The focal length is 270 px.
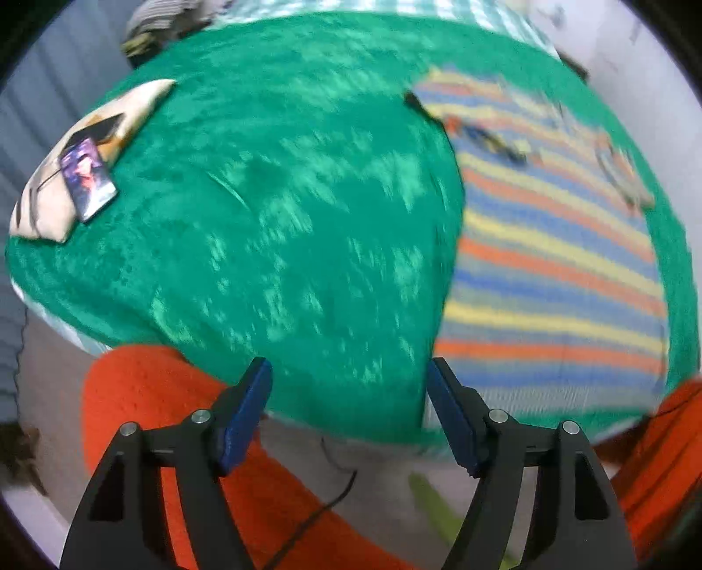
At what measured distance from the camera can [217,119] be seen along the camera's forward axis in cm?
30.0

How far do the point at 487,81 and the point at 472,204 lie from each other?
39.0 cm

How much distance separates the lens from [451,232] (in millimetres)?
249

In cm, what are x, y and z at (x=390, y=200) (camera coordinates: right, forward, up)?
(4.3, 25.7, 8.9)

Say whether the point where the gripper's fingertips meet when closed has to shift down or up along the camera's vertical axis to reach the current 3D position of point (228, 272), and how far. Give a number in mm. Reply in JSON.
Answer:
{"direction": "up", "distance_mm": 51}

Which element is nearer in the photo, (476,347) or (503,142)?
(476,347)

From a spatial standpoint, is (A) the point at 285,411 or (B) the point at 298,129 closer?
(A) the point at 285,411

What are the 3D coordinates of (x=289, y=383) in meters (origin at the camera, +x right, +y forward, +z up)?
(-0.047, 0.208, -0.077)

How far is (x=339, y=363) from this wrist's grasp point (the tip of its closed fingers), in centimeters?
8.7

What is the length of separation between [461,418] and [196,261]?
259 mm

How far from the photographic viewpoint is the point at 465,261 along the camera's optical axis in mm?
240

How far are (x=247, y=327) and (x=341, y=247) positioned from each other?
0.359 feet

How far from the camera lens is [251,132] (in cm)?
28.8

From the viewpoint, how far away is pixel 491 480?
46 millimetres

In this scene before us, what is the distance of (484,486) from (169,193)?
0.377 metres

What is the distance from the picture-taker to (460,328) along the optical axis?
0.220 meters

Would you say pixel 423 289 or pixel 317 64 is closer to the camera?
pixel 423 289

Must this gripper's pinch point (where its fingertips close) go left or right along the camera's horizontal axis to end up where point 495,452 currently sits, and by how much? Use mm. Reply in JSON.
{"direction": "right", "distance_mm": 41}

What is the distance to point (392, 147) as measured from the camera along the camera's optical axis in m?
0.277

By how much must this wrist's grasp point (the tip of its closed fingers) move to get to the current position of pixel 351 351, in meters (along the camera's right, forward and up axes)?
(0.004, 0.086, -0.016)

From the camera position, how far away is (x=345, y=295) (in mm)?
230

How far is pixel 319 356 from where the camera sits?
21.5 cm

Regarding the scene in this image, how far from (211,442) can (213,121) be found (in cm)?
40.5

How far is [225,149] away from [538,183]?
16.28 inches

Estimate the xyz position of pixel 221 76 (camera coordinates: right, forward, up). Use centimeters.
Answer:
(-23.6, 34.4, 40.0)
